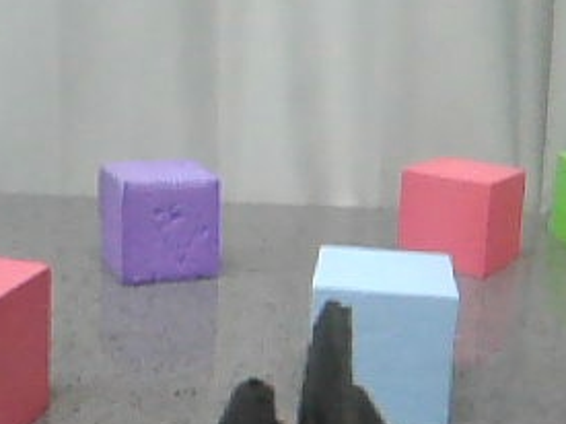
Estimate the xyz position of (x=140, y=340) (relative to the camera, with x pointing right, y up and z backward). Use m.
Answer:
(-0.070, -0.063, -0.498)

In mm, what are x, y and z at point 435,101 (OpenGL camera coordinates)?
(119, 86, -784)

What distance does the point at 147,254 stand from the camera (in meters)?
0.583

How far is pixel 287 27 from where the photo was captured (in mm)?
778

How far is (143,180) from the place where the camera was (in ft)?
1.889

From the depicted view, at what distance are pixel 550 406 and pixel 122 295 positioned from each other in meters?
0.247

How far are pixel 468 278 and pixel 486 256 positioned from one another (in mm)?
18

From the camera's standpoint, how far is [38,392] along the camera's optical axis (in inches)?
16.08

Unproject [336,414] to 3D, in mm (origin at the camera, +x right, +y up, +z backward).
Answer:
(6, -22, -108)

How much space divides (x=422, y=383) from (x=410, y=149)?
0.408m

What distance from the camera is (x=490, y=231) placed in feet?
2.037

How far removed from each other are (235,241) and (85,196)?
6.62 inches

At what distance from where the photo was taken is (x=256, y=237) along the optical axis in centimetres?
69.6

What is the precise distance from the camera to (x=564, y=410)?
0.437 metres

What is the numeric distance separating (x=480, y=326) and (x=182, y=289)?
170mm

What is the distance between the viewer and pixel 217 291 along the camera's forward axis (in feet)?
1.896

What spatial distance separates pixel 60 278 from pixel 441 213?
235 millimetres

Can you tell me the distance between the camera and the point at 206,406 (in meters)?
0.427
